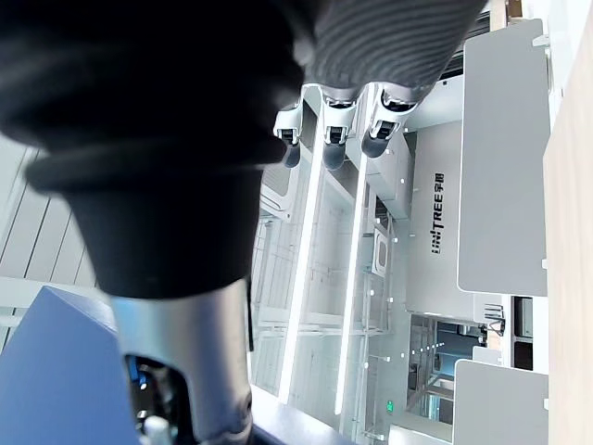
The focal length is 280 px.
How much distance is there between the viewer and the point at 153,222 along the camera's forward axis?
5.8cm

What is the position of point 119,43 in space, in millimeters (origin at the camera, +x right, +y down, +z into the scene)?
(-29, -32, 47)

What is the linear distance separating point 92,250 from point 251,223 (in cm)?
3.8

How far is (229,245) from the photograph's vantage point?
0.064m

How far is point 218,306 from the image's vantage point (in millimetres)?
67

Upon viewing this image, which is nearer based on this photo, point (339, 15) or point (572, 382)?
point (339, 15)

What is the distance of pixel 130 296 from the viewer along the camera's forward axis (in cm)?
6.5

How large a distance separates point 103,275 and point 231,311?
0.031m

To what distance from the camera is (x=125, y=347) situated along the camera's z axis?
0.222 feet

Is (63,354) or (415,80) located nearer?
(415,80)

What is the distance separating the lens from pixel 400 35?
8.6 centimetres

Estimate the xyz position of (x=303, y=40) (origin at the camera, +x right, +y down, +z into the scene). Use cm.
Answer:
(0.4, -4.6, 6.6)

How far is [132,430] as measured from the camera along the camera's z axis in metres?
0.119

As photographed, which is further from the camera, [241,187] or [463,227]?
[463,227]

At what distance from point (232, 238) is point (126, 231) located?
22mm

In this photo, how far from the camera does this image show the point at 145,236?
2.34 inches

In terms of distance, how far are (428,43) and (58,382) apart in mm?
238
